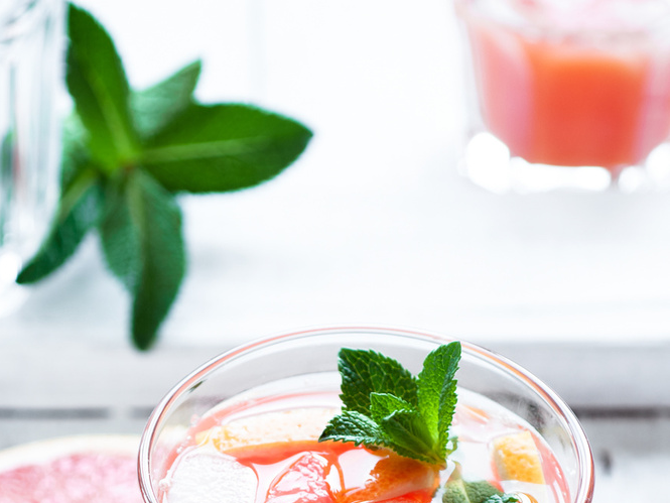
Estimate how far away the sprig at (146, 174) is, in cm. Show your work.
Edge pixels: (265, 109), (135, 346)
True size: about 6.9 cm
Apparent size = sqrt((265 - 135)^2 + (346 - 109)^2) = 270 px
Focal length: about 3220 px
Depth = focal length * true size / apparent size = 3220 * 6.9 / 270 = 82.3 cm
